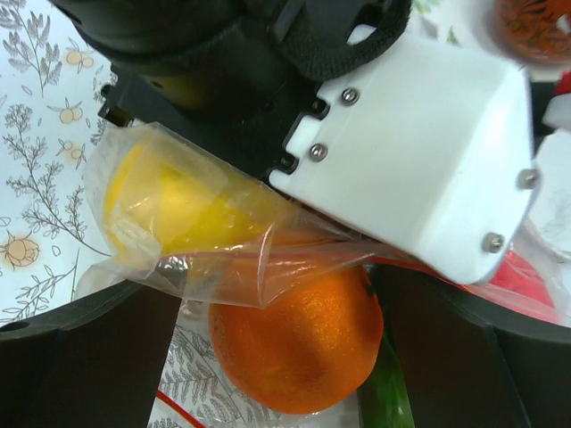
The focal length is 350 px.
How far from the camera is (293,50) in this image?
0.09 meters

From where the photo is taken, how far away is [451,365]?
0.283 feet

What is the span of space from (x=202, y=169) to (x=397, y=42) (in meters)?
0.07

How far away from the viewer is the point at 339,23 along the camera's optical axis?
0.10 metres

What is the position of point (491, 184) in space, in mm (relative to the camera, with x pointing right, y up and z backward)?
(52, 9, -88)

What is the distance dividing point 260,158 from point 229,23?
0.04m

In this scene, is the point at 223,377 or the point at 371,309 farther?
the point at 223,377

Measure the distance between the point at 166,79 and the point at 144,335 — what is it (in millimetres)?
74

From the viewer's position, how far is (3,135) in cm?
22.7

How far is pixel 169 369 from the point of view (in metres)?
0.19

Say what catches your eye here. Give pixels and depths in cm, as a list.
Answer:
- orange ball (294, 348): 12.9 cm

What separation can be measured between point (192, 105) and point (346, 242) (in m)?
0.07

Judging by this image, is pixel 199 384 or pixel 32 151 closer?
pixel 199 384

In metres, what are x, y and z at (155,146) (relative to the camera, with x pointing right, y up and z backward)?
(-0.045, 0.025, -0.121)

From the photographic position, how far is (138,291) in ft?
0.34

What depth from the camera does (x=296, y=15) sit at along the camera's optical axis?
0.09 m

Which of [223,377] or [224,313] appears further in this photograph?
[223,377]

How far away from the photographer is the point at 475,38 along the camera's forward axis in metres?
0.24
